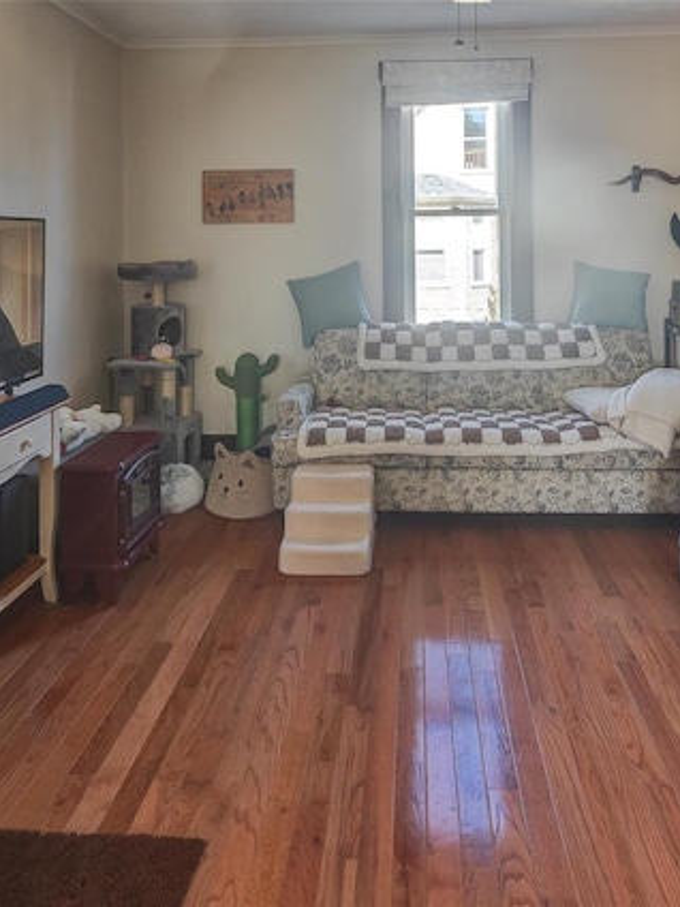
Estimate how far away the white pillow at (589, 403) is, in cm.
467.4
